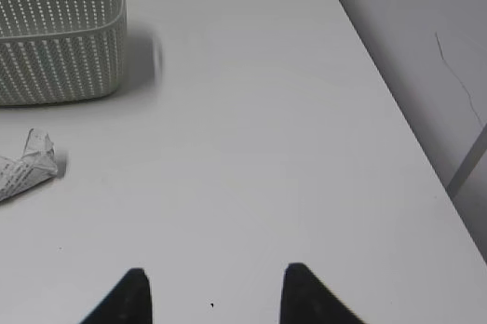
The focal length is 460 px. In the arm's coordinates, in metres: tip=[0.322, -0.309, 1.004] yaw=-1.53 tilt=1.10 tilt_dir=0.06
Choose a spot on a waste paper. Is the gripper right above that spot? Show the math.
Waste paper: at (16, 171)
Going straight down, the gripper lands: below the image
Gap right in the image ≈ -0.185 m
Gap up in the image ≈ 0.232 m
Image right, in the arm's axes = (cos(yaw), sin(yaw)) = (cos(-1.53), sin(-1.53)) = (0.041, -0.999)
Image up, in the arm's axes = (-sin(yaw), cos(yaw)) = (0.999, 0.041)
Move = gap right × image right + gap up × image up = -0.185 × (0.041, -0.999) + 0.232 × (0.999, 0.041) = (0.224, 0.194) m
Goal = tip + move = (0.322, -0.309) + (0.224, 0.194) = (0.546, -0.115) m
Distance to move = √(0.224² + 0.194²) = 0.296 m
Lined up (within 0.02 m)? 0.296 ≥ 0.02, so no
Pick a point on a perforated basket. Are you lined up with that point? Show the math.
Perforated basket: at (29, 47)
Going straight down, the gripper lands: below the image
Gap right in the image ≈ -0.176 m
Gap up in the image ≈ 0.333 m
Image right, in the arm's axes = (cos(yaw), sin(yaw)) = (cos(-1.53), sin(-1.53)) = (0.041, -0.999)
Image up, in the arm's axes = (-sin(yaw), cos(yaw)) = (0.999, 0.041)
Move = gap right × image right + gap up × image up = -0.176 × (0.041, -0.999) + 0.333 × (0.999, 0.041) = (0.325, 0.189) m
Goal = tip + move = (0.322, -0.309) + (0.325, 0.189) = (0.647, -0.120) m
Distance to move = √(0.325² + 0.189²) = 0.376 m
Lined up (within 0.02 m)? 0.376 ≥ 0.02, so no
